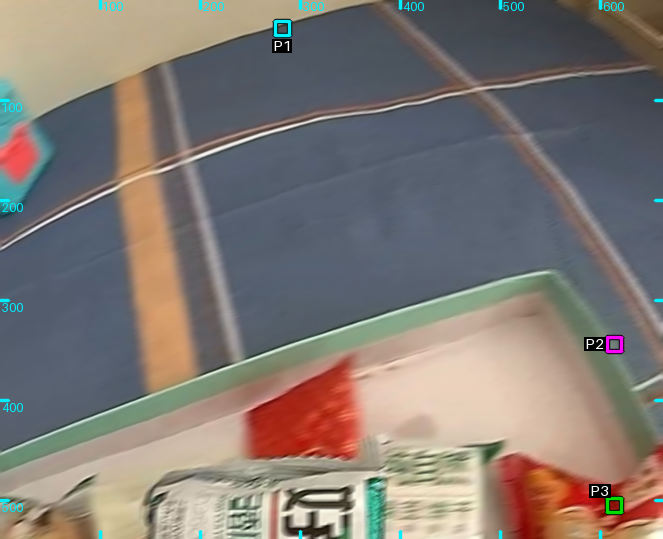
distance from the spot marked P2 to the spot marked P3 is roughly 9.3 cm
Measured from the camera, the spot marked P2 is 21.9 cm away.
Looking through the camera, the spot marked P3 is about 14.5 cm away.
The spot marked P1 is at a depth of 43.4 cm.
